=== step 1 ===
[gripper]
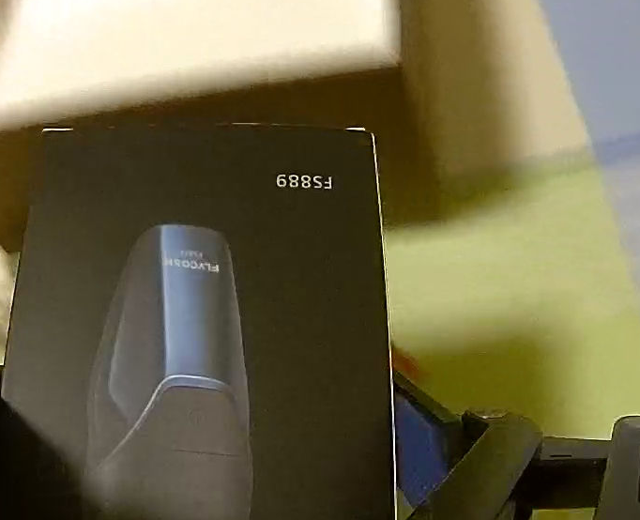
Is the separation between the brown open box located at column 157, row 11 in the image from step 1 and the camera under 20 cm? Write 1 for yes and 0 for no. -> 0
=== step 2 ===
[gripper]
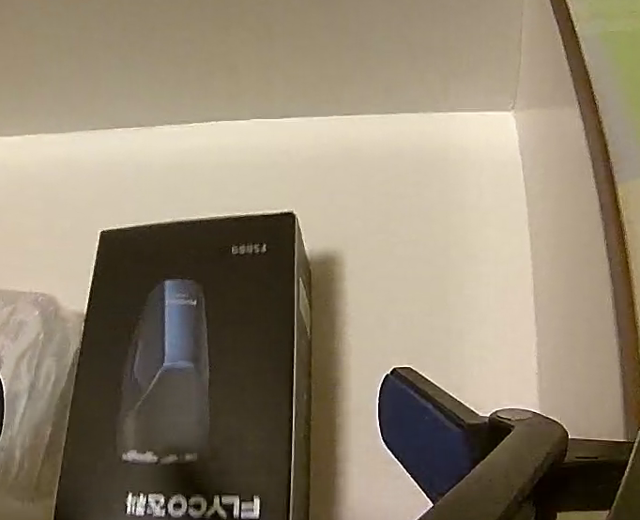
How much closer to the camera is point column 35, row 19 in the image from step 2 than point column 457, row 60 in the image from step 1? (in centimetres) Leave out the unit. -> 7.1
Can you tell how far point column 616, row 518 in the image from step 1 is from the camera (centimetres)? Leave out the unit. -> 7.1
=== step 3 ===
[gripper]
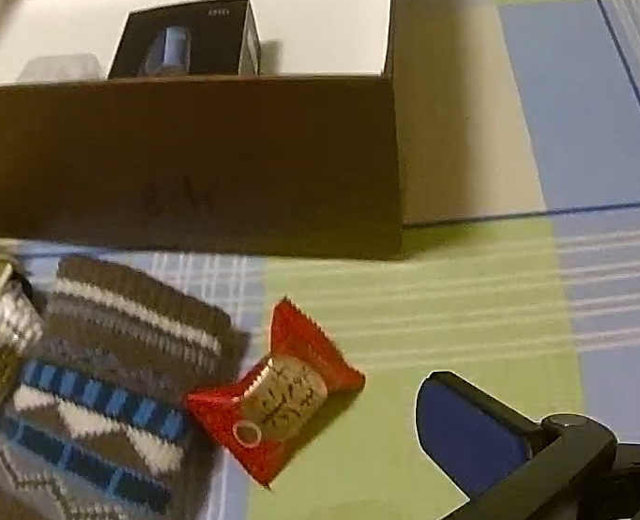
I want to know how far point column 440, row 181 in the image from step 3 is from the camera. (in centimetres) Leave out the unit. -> 36.8
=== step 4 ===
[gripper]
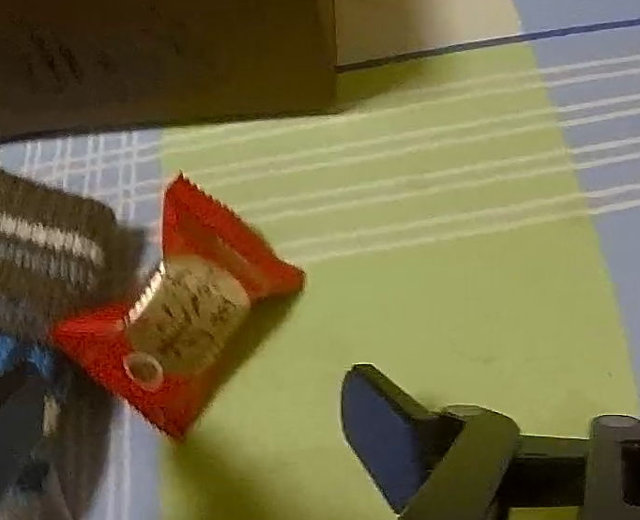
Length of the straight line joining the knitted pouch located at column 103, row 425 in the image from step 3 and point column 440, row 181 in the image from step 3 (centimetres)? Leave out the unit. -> 21.0
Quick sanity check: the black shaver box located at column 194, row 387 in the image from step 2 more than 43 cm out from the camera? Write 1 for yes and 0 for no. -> 0
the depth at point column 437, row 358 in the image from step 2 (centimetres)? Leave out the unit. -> 27.2
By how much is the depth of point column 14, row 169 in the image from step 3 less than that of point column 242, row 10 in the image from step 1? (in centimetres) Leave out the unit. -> 9.9
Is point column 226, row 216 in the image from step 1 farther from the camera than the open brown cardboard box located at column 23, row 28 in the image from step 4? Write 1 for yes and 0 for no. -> 0
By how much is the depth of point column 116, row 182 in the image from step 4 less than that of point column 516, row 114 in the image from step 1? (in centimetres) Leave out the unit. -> 7.9
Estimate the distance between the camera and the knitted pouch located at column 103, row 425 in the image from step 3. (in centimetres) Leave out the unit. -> 26.8
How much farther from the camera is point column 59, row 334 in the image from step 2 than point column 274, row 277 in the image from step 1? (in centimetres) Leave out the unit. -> 14.0
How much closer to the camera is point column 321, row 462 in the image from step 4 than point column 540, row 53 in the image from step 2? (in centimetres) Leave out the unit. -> 4.1
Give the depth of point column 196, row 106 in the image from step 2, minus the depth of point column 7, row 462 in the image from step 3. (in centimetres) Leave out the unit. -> 6.7
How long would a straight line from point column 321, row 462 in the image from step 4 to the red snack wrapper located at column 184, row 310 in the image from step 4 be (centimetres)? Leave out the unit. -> 6.0
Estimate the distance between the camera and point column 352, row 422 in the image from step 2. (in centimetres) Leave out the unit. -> 26.2
